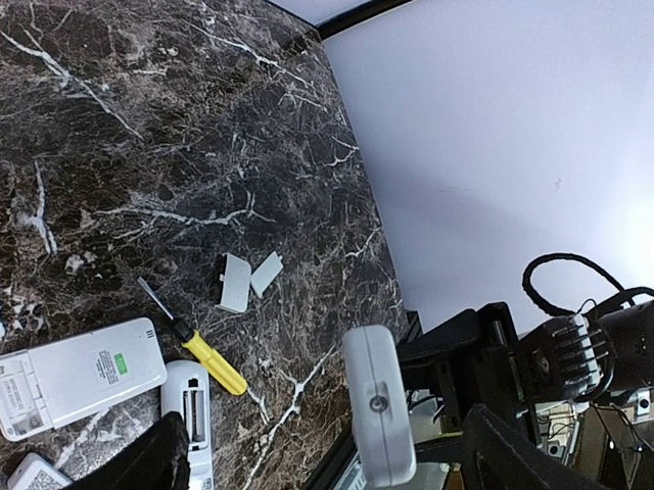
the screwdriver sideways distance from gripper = left 9.4 centimeters
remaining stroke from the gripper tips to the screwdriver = 15.9 centimeters
